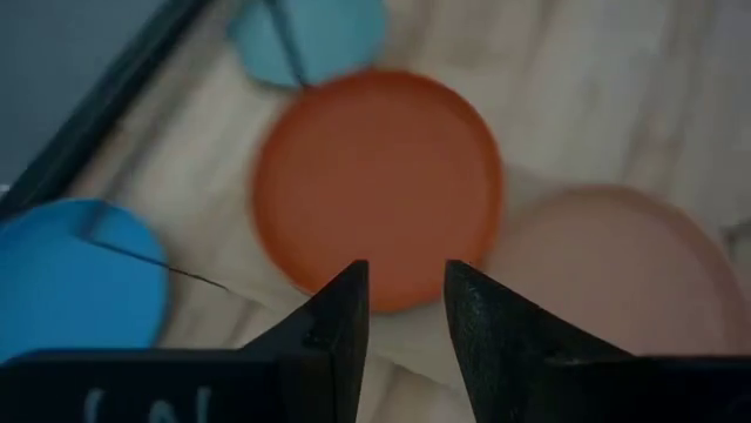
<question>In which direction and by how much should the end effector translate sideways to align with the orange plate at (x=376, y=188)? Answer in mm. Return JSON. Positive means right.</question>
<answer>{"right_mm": -12}</answer>
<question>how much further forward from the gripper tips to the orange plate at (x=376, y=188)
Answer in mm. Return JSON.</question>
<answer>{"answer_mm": 204}</answer>
